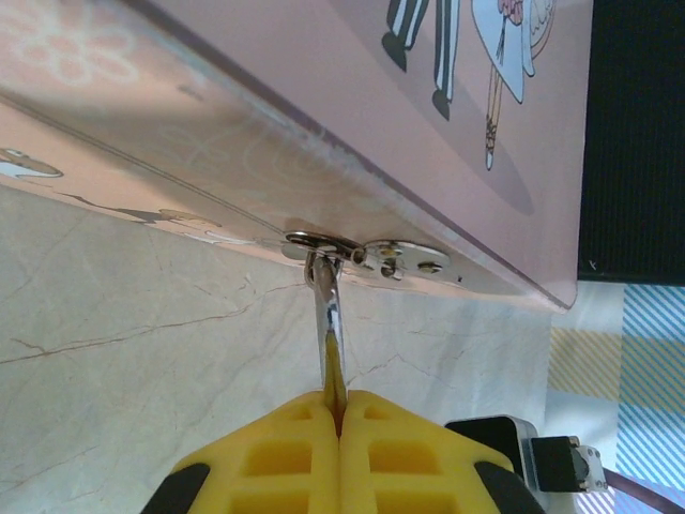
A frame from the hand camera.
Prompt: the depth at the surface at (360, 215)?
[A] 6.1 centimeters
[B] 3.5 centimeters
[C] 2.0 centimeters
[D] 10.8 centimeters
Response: [A] 6.1 centimeters

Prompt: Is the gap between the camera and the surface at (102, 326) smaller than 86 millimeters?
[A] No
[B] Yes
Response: [A] No

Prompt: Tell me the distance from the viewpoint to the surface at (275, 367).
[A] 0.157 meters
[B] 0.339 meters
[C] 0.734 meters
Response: [A] 0.157 meters

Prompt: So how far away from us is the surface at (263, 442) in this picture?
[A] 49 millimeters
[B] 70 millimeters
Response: [B] 70 millimeters

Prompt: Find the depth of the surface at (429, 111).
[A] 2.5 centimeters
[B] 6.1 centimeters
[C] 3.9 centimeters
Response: [B] 6.1 centimeters

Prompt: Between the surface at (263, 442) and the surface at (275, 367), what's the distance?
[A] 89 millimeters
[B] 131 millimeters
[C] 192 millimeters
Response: [A] 89 millimeters

